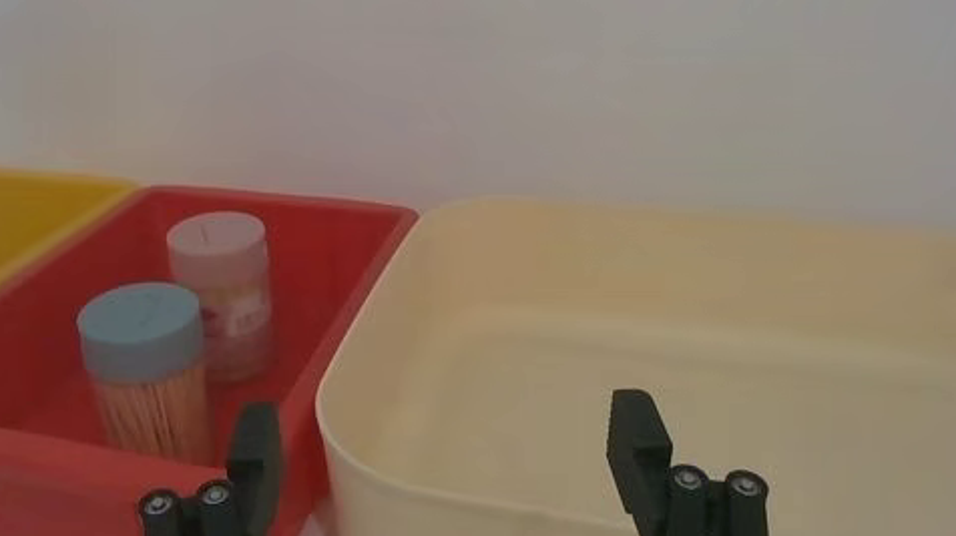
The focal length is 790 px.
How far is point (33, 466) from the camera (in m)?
0.276
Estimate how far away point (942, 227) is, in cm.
43.2
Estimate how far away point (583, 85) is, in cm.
46.1
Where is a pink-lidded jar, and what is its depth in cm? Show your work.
Location: (217, 249)
Edges: (213, 212), (234, 380)
Span in pixels = √((234 - 213)² + (380 - 212)²) = 169 px
Actual span ≈ 8.8 cm
Depth = focal length · actual span / span in pixels = 790 · 8.8 / 169 = 41.1 cm
